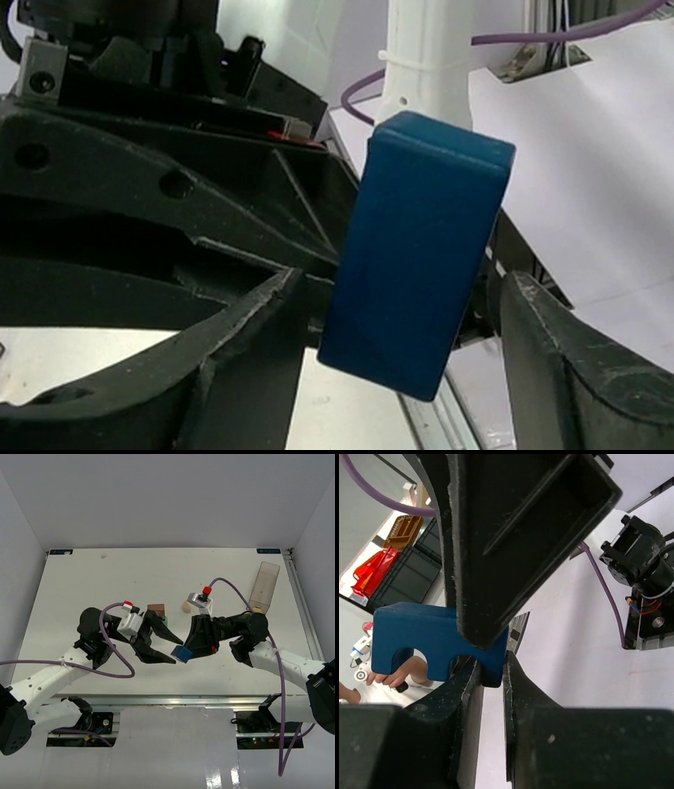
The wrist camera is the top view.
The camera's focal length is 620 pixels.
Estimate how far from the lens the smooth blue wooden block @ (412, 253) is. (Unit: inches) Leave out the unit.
5.4
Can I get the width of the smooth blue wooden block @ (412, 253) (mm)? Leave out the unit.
30
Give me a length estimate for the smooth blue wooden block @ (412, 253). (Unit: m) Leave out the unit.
0.063
